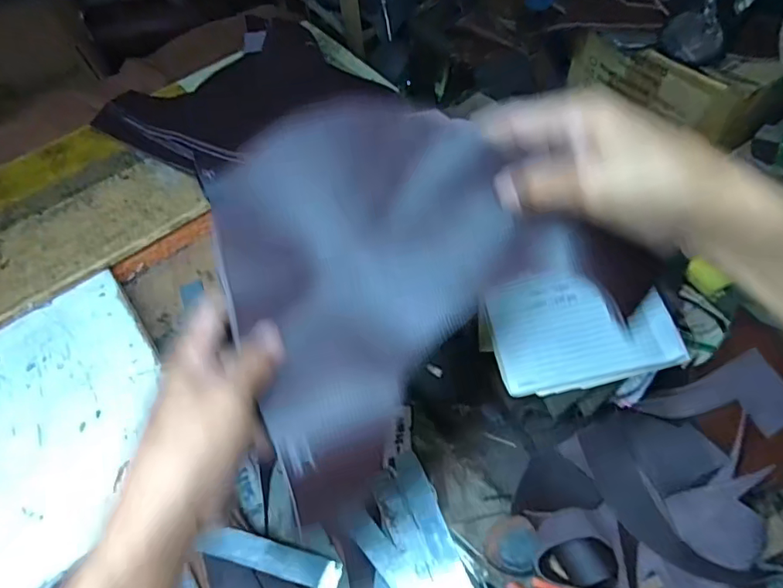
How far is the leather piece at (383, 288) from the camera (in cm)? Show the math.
Opposite edges: (295, 514), (655, 259)
Actual size ≈ 27.7 cm
Size in the image = √((655 - 295)² + (514 - 259)²) = 441 px
Focal length ≈ 520 px
Depth = focal length · actual size / size in the image = 520 · 27.7 / 441 = 32.7 cm
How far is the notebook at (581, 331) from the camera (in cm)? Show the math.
Opposite edges: (493, 352), (667, 307)
Actual size ≈ 15.9 cm
Size in the image = √((667 - 493)² + (352 - 307)²) = 180 px
Depth = focal length · actual size / size in the image = 520 · 15.9 / 180 = 45.9 cm
